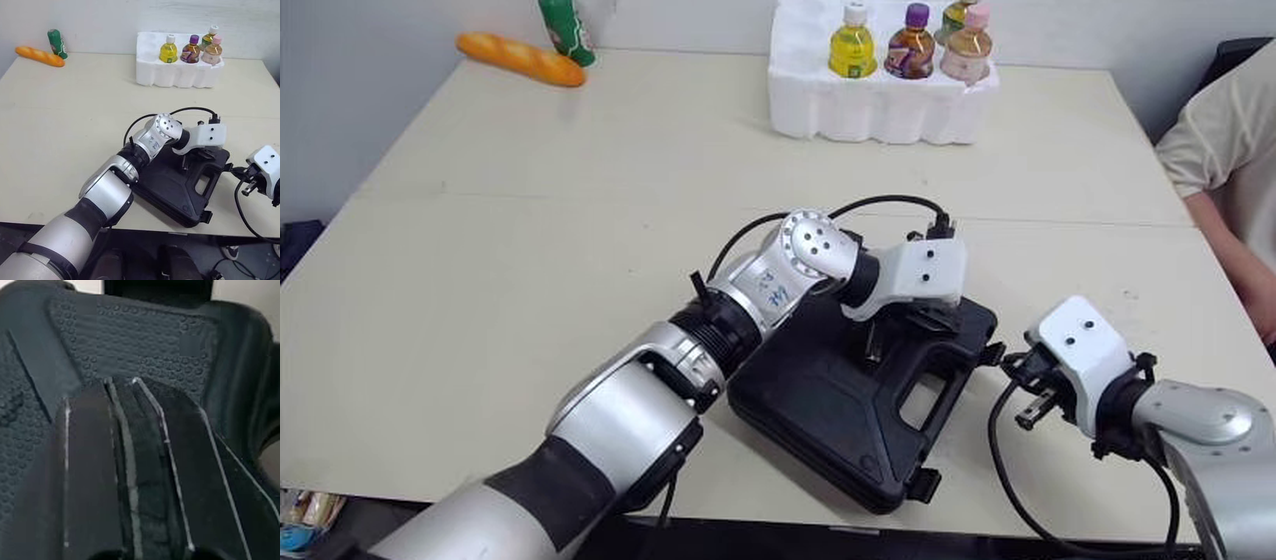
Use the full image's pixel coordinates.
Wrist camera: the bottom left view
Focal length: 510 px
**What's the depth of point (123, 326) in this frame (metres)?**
around 0.111 metres

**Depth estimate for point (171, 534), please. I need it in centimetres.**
around 5.9 centimetres

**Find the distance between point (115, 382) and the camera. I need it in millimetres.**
around 88 millimetres

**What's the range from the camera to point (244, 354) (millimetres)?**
around 104 millimetres

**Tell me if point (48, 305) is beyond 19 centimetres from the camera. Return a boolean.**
false

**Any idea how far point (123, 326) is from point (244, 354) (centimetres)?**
around 2.7 centimetres

